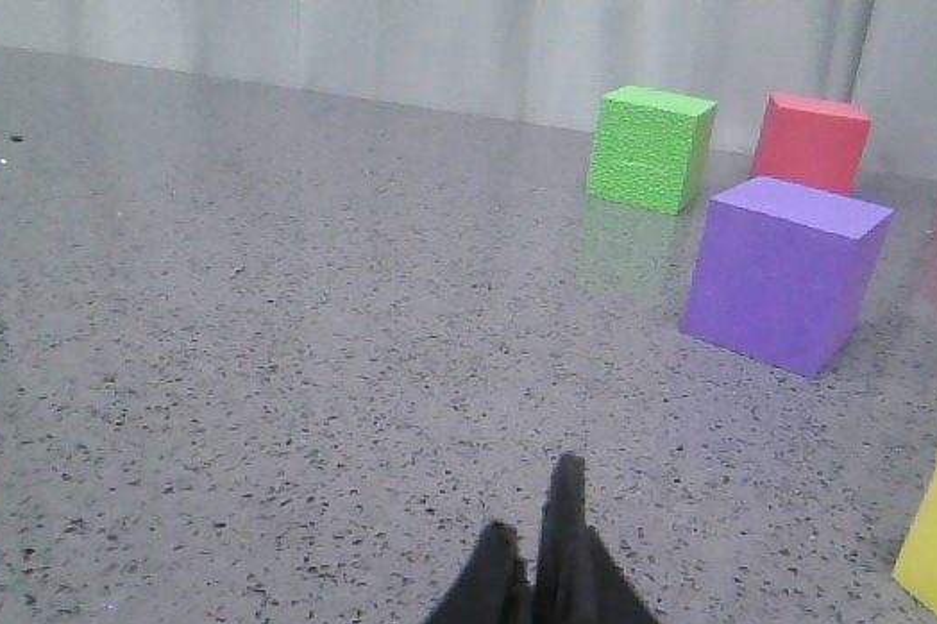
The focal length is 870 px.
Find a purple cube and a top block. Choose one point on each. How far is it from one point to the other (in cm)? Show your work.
Purple cube: at (787, 258), depth ≈ 34.1 cm
Top block: at (810, 143), depth ≈ 58.5 cm
Offset across the image ≈ 13.8 cm
Depth offset = 58.5 - 34.1 = 24.4 cm
Distance = √(offset across the image² + depth offset²) = √(13.8² + 24.4²) = 28.0 cm
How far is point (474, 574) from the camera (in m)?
0.106
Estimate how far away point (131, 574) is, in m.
0.207
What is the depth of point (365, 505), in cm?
24.2
